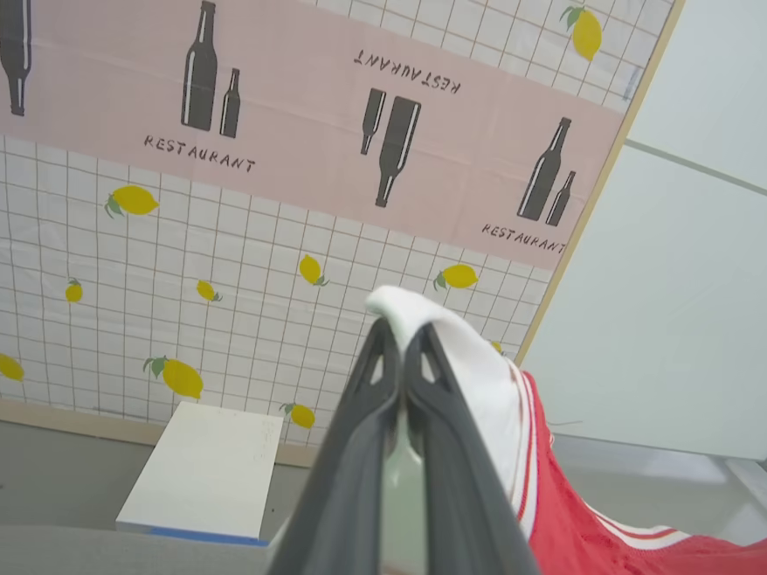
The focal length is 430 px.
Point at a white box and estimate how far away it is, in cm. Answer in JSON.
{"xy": [204, 473], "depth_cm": 77.8}
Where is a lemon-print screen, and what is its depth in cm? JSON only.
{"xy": [90, 244], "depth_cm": 75.1}
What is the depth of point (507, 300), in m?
0.873
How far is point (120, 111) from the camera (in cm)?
66.2
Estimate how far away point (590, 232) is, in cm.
102.8
